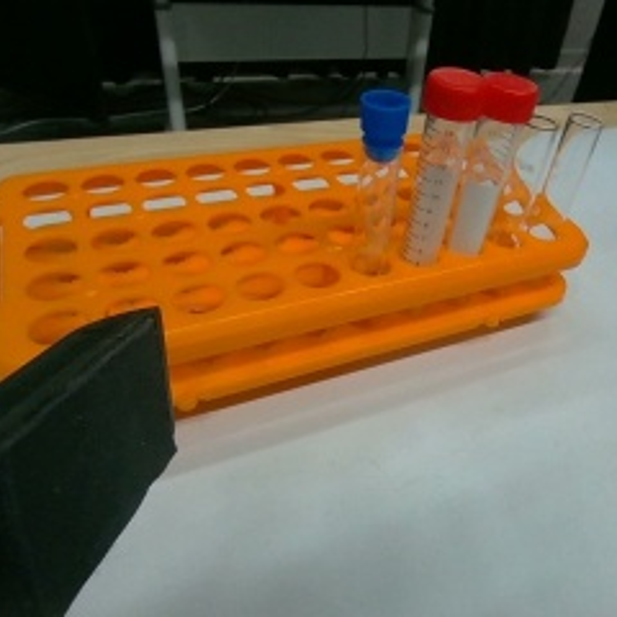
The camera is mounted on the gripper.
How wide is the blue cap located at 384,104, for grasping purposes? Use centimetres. About 1.5 cm
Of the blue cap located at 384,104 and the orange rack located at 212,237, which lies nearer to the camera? The blue cap
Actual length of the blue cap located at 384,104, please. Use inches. About 0.9 in
